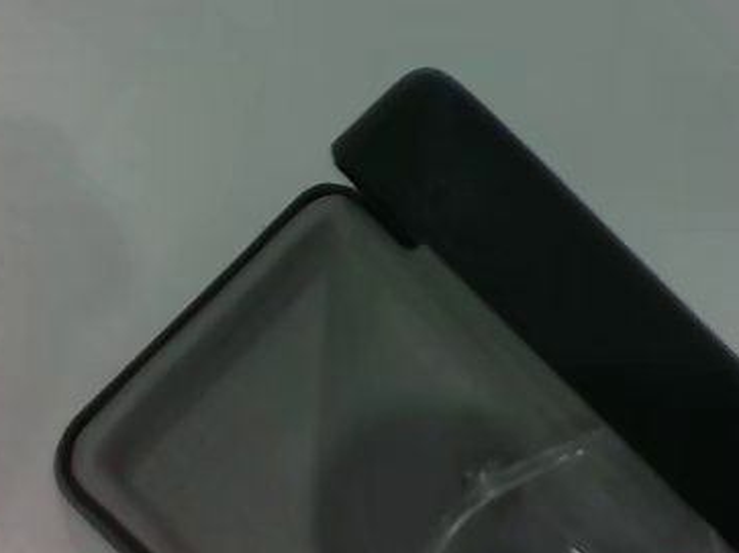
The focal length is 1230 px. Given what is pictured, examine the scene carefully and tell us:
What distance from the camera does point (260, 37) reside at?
0.218m

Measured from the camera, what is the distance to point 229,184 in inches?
8.20

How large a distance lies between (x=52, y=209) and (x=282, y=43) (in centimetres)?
5.1

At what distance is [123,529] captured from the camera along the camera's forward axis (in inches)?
7.42

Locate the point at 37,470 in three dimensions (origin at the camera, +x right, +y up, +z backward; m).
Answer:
(-0.049, -0.029, -0.187)

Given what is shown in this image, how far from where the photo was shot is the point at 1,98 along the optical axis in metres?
0.198

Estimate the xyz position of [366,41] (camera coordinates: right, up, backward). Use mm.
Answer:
(-1, 43, -225)

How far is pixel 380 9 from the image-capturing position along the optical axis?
8.99 inches

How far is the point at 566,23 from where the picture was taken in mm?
242

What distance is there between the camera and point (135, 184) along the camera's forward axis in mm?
204

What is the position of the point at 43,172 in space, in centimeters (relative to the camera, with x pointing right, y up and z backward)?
(-5.2, 1.7, -19.9)

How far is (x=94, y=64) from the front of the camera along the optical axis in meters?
0.206

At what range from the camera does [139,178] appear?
0.670ft
